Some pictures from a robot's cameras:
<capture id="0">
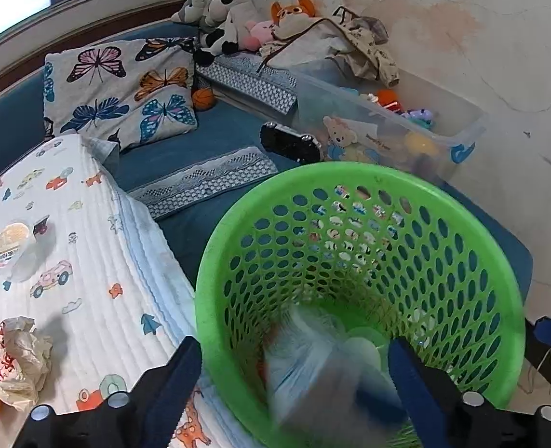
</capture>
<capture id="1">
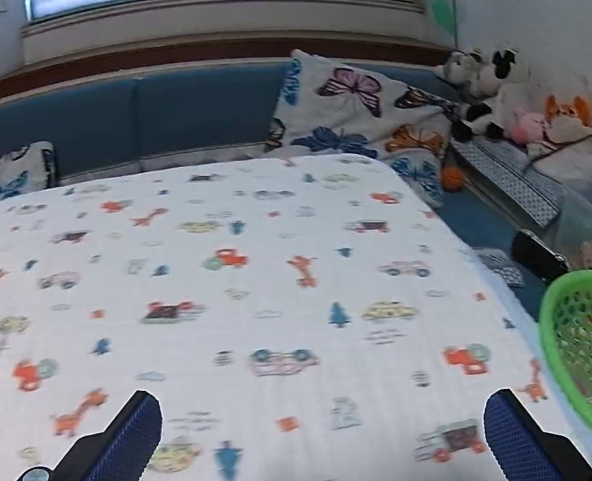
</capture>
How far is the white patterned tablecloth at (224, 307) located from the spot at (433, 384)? About 7.5 inches
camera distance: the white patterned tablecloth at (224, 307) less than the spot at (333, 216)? Yes
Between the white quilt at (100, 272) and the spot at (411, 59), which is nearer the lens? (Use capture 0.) The white quilt at (100, 272)
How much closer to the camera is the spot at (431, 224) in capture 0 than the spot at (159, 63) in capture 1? 43.9 inches
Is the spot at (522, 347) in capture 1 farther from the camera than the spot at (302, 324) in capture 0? No
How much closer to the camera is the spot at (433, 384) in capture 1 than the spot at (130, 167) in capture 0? 21.2 inches
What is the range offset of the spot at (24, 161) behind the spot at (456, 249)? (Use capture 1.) About 26.2 inches
